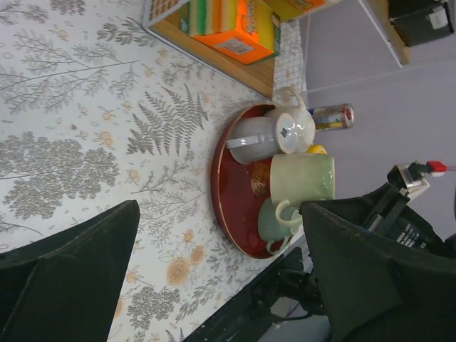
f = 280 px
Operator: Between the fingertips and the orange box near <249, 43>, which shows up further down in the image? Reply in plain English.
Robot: The fingertips are further down in the image.
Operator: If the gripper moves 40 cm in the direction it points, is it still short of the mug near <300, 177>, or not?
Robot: No.
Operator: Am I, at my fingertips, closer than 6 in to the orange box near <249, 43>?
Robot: No.
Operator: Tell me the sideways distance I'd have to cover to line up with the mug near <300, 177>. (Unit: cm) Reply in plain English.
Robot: The left/right gap between the gripper fingers and the mug near <300, 177> measures 11.1 cm to the right.
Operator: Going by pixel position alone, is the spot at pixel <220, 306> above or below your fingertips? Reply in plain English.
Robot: In the camera image, the spot at pixel <220, 306> is below the fingertips.
